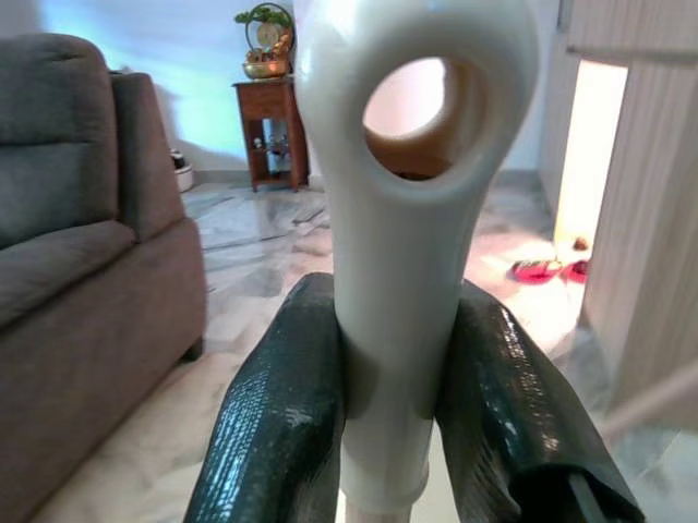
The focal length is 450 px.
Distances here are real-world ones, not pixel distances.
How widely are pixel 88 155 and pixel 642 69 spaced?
1.250 m

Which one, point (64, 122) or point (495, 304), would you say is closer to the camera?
point (495, 304)

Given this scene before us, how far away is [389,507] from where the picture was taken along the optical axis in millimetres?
105

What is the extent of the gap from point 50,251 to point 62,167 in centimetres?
18.0

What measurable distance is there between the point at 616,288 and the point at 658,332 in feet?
0.513

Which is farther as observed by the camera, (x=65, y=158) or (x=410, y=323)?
(x=65, y=158)

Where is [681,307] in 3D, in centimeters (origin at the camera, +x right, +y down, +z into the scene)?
(67.6, 9.7, 91.7)

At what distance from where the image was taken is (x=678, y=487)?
917 mm

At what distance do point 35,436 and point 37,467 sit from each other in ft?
0.227

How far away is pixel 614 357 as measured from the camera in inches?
41.64

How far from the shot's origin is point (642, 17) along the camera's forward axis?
1.056 meters

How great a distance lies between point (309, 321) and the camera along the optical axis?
7.1cm

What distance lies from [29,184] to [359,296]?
3.625 feet

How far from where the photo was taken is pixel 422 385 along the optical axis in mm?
79

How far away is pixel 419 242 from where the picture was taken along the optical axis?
0.203 feet

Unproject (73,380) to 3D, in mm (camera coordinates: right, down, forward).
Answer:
(-584, 251, 925)

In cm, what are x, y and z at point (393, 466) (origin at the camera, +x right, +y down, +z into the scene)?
(0.8, 4.4, 9.5)

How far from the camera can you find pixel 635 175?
3.308ft

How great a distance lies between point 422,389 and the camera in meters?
0.079

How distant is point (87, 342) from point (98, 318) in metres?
0.054

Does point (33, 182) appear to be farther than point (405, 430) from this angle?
Yes
